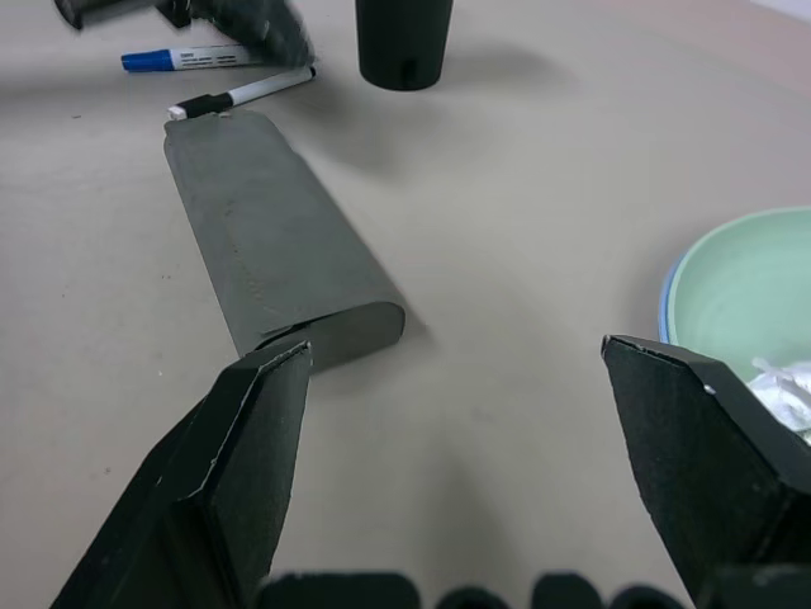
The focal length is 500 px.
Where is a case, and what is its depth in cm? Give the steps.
Location: (274, 241)
Edge pixels: (205, 261), (340, 211)
Apparent span = sqrt((340 - 205)^2 + (261 - 211)^2) = 144 px
Physical span: about 5.6 cm
Distance = focal length * physical span / apparent span = 500 * 5.6 / 144 = 19.4 cm
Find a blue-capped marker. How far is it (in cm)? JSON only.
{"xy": [191, 57], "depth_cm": 34.2}
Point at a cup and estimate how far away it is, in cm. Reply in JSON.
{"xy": [402, 37], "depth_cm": 31.1}
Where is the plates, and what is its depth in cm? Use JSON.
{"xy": [735, 297], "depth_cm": 20.4}
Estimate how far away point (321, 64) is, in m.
0.362
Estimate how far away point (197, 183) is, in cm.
21.1
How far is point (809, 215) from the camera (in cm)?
20.2
